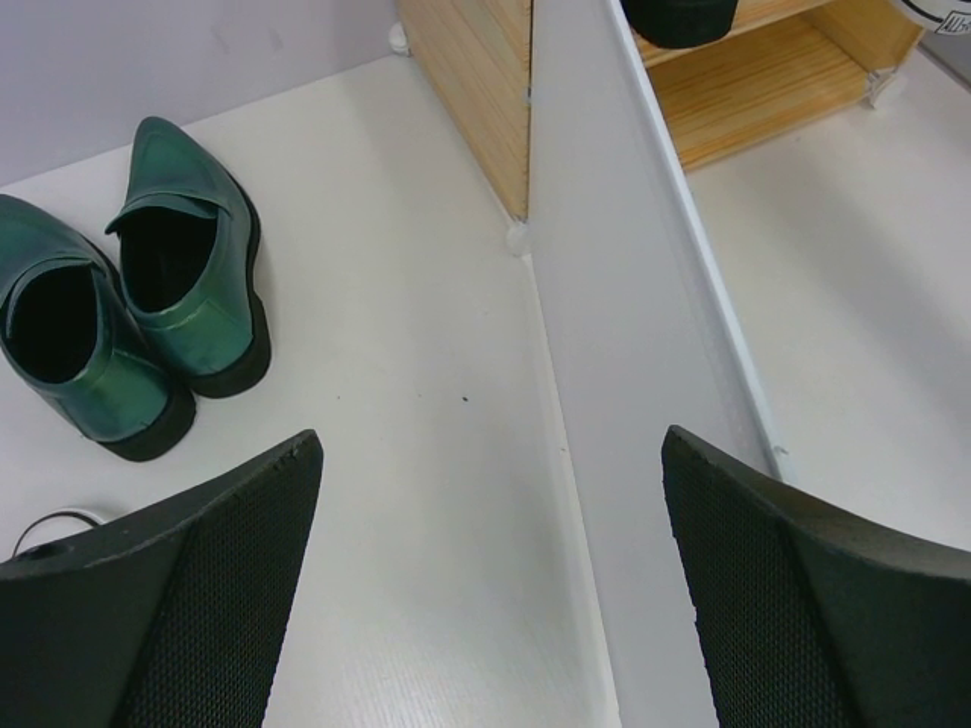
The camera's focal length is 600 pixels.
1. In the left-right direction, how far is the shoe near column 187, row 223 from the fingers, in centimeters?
Left: 24.7 centimeters.
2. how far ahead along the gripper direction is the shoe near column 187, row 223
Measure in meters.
Around 0.313 meters.
